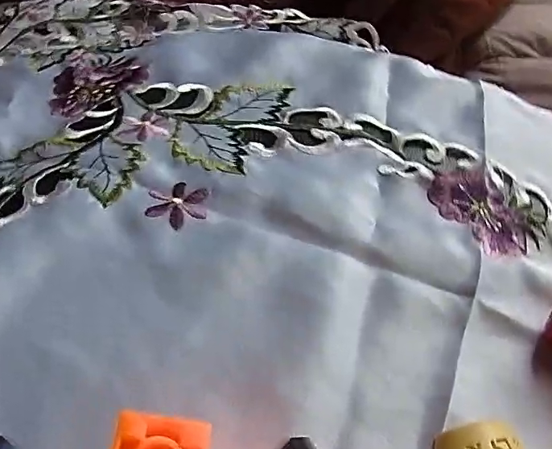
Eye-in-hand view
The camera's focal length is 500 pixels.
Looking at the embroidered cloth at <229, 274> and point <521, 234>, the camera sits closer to the embroidered cloth at <229, 274>.
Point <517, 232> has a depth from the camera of 229mm.
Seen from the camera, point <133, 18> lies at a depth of 339mm.
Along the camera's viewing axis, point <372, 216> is 221mm out.
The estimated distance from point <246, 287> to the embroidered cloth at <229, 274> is 9mm.
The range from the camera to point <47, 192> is 206mm.
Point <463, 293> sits 198mm from the camera.
